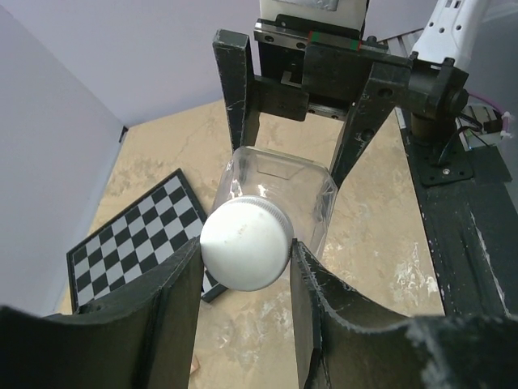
Right now, the white cap @ [247, 235] is 0.015 m from the gripper tips.
The Euclidean distance from the gripper fingertips to the small bottle @ [247, 254] is 0.013 m.
